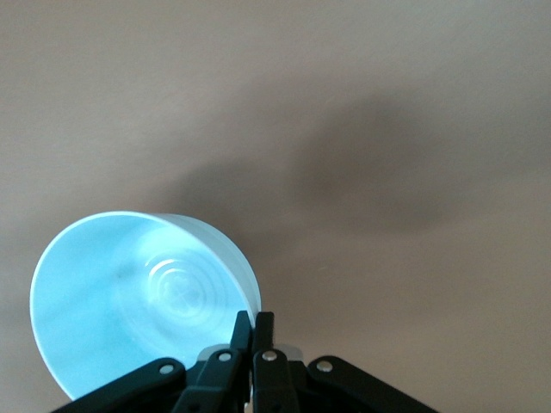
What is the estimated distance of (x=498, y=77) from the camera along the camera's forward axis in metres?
0.236

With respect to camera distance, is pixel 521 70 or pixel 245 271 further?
pixel 521 70

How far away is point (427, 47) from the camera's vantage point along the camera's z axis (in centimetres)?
23.9

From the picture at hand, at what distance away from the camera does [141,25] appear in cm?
28.1

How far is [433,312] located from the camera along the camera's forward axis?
33.2 centimetres

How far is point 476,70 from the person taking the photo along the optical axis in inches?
9.33

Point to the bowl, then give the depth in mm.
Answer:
[138, 301], 216 mm

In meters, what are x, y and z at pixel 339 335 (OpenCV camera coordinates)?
(0.070, 0.145, 0.374)

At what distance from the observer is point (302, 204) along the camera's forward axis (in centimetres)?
31.6

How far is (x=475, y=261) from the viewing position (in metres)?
0.298

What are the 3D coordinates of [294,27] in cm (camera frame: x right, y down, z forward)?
(1.3, -13.8, 25.4)

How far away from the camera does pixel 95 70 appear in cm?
30.9

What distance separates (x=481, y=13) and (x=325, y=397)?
25.6cm

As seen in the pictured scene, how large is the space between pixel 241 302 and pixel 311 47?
19.6 centimetres

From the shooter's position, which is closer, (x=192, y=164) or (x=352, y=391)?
(x=352, y=391)

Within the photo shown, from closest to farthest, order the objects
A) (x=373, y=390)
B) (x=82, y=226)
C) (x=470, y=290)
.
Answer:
(x=373, y=390), (x=82, y=226), (x=470, y=290)

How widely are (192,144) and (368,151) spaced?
0.163 m

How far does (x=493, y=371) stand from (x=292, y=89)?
0.350 m
